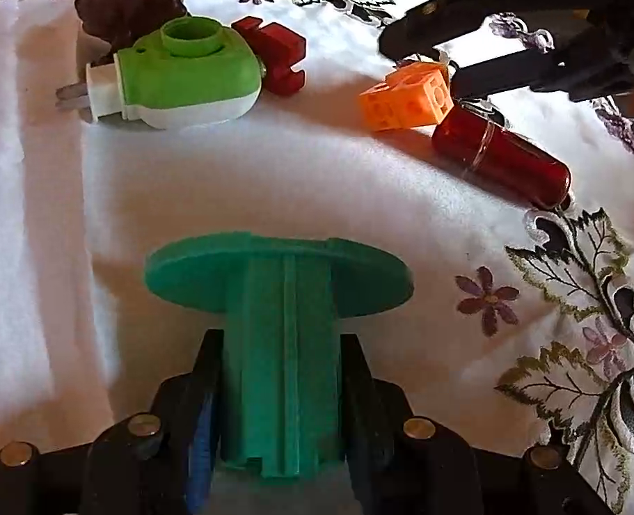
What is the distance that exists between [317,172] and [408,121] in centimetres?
5.1

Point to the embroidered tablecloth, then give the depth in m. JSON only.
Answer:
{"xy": [4, 179], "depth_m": 0.139}

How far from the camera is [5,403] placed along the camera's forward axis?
0.312 feet

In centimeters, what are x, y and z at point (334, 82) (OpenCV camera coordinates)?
(1.1, -9.7, 22.4)

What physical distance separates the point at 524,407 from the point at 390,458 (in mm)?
83

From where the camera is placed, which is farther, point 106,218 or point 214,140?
point 214,140

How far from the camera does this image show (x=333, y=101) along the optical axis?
0.696 ft

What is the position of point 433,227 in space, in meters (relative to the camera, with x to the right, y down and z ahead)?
(0.048, -0.012, 0.172)

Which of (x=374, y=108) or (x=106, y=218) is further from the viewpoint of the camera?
(x=374, y=108)

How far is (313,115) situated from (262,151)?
4.0 cm

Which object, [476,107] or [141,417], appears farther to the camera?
[476,107]

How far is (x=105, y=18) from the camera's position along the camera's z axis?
0.571 ft

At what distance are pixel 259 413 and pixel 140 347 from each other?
2.06 inches

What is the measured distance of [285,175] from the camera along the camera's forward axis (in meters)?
0.174

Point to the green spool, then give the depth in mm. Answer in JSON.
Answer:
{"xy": [279, 305], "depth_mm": 98}

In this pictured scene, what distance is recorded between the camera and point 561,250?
179 mm

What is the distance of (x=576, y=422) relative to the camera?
0.421 ft

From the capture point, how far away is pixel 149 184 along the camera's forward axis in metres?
0.156

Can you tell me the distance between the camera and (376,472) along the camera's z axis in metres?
0.071
